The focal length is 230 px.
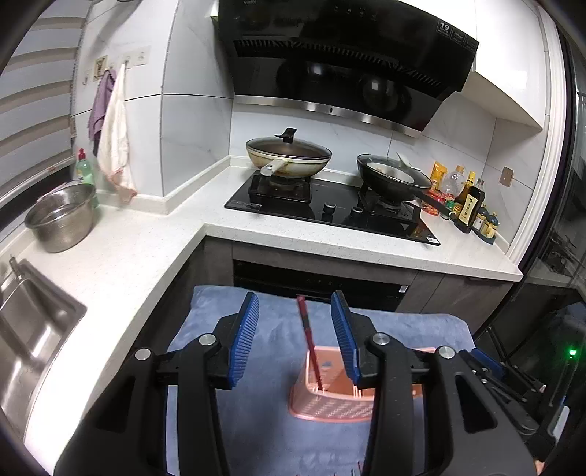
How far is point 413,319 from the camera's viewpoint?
47.1 centimetres

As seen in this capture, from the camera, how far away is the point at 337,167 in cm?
107.8

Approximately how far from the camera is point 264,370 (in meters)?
0.341

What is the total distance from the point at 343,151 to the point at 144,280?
99.3 cm

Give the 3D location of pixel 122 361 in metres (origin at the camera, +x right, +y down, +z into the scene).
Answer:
(-0.301, 0.219, 0.265)

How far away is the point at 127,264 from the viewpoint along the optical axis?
16.00 inches

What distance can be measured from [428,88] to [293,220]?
0.772 m

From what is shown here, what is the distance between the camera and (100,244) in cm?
43.6

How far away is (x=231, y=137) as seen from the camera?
1.038m

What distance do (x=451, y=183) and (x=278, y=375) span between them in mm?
1208

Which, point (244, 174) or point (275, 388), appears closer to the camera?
point (275, 388)

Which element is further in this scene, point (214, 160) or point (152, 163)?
point (214, 160)

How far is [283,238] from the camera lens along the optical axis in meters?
0.609

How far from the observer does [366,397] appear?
195mm

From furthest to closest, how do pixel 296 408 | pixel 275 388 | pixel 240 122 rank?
pixel 240 122
pixel 275 388
pixel 296 408

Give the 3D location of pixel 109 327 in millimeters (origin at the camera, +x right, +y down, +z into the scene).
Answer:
(-322, 158, 271)

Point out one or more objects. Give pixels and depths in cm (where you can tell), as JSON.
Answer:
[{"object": "red chopstick", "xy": [310, 339]}, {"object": "blue cloth", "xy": [256, 432]}, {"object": "pink utensil basket", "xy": [330, 406], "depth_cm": 22.2}]

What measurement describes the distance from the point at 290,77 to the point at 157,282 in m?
0.875
